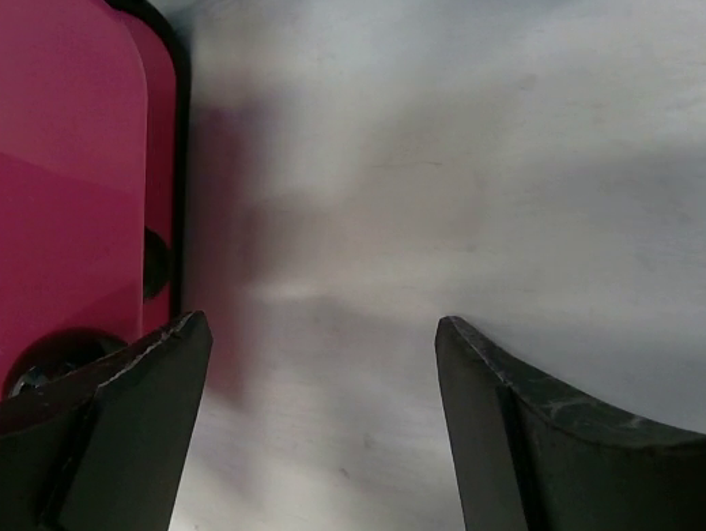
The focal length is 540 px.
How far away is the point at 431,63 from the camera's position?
0.14 m

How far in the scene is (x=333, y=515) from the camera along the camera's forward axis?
198 mm

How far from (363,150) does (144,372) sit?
93 mm

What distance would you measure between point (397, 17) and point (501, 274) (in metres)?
0.08

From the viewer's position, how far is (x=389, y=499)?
7.01 inches

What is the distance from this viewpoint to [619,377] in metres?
0.12

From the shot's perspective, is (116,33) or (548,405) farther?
(116,33)

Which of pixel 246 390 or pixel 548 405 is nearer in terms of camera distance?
pixel 548 405

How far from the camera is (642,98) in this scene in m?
0.11

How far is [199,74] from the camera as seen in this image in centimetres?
21.2

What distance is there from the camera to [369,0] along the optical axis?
155 mm

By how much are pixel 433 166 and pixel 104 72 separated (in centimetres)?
9.4

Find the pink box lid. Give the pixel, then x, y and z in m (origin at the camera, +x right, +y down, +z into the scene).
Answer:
[30, 181], at (-0.084, -0.022, 0.136)

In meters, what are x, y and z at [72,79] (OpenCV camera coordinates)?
(-0.074, -0.049, 0.138)

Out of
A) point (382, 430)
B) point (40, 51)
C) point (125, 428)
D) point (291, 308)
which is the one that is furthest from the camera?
point (291, 308)

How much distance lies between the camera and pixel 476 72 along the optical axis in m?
0.14

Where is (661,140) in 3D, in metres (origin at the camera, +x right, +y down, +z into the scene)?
(0.065, -0.026, 0.113)

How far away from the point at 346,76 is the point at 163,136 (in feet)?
0.28
